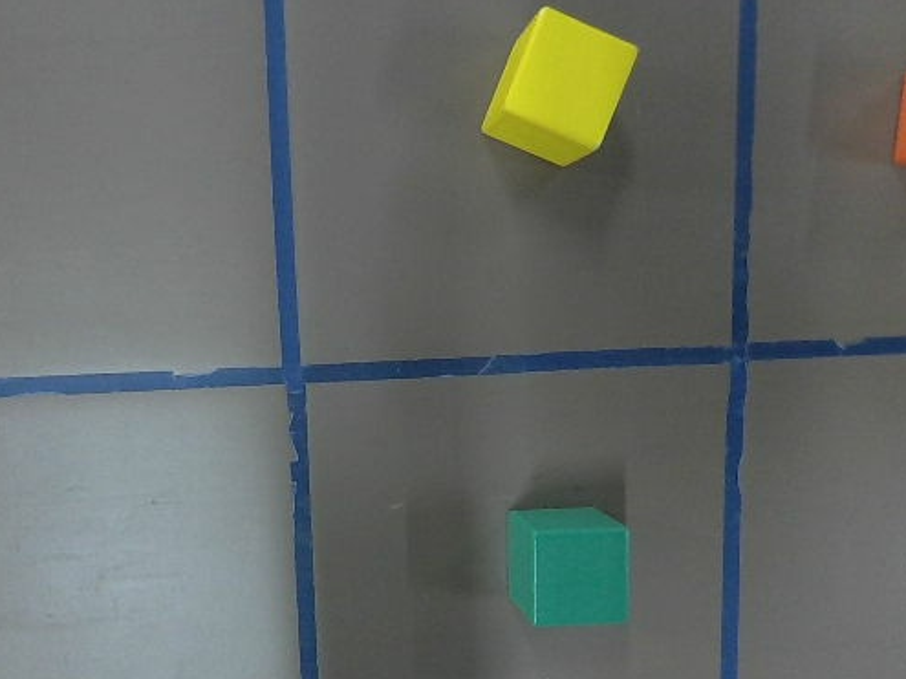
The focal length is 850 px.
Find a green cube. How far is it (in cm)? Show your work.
Pixel: (566, 566)
Endpoints: (507, 567), (630, 567)
Size in the image = 630 − 507 = 123 px
Real size ≈ 6.3 cm
Depth = focal length × real size / size in the image = 850 × 6.3 / 123 = 43.5 cm
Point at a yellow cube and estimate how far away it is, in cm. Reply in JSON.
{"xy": [559, 85], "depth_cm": 38.6}
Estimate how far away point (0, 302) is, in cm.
43.0
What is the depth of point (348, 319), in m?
0.442
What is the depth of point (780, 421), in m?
0.464
